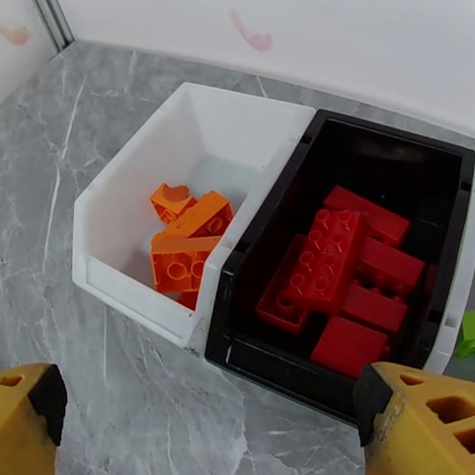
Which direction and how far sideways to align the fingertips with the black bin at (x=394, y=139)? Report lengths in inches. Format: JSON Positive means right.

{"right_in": 4.9}

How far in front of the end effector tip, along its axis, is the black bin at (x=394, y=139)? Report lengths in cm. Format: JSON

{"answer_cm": 18.2}

